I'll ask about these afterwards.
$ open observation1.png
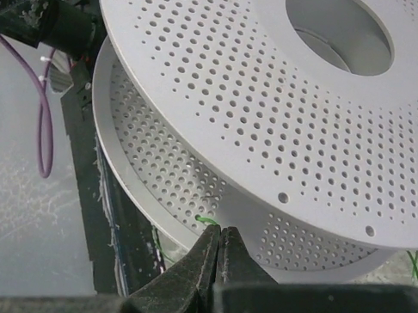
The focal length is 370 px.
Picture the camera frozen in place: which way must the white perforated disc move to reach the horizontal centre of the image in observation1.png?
left

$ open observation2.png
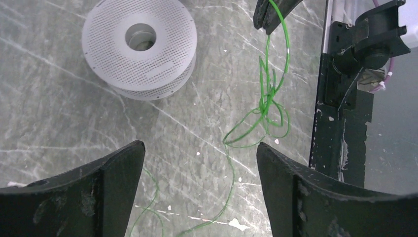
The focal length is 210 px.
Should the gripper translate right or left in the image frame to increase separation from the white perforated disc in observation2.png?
right

